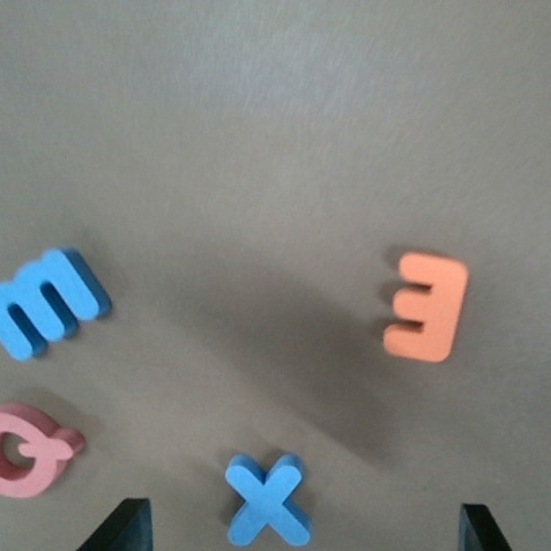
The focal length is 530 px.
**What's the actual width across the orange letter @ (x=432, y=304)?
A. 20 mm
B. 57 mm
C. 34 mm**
A. 20 mm

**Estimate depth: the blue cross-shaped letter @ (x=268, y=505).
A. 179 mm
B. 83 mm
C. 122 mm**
A. 179 mm

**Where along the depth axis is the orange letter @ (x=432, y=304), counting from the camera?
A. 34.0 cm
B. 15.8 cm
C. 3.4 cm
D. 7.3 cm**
B. 15.8 cm

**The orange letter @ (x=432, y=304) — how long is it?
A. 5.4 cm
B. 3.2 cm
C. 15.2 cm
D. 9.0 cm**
B. 3.2 cm

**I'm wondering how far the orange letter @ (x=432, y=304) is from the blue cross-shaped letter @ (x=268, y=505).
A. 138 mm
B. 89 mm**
B. 89 mm

